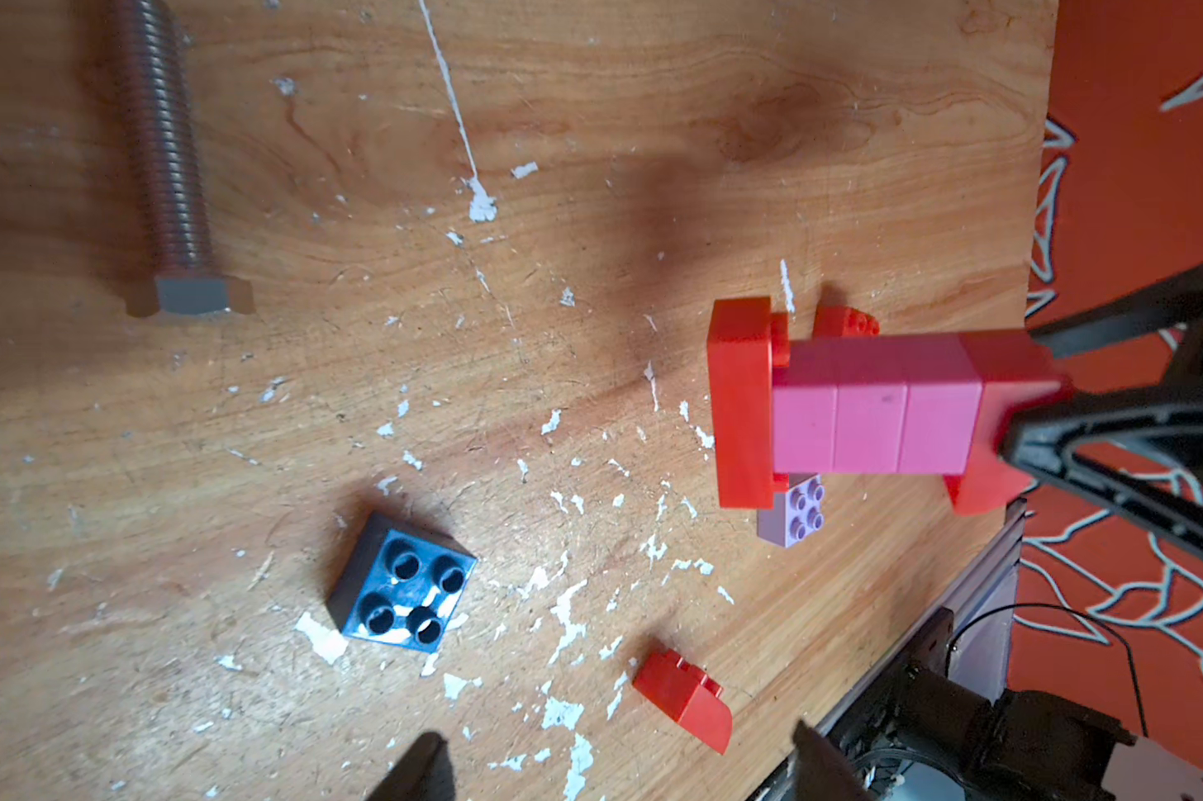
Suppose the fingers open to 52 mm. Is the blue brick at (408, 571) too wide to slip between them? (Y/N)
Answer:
N
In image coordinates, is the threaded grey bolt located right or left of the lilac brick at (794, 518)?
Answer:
left
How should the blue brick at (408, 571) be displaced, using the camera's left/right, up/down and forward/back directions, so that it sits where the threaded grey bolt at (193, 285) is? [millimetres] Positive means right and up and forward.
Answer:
(-32, +69, -43)
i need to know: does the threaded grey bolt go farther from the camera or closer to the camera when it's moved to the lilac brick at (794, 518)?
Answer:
farther
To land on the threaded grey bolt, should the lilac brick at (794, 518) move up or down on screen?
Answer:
up
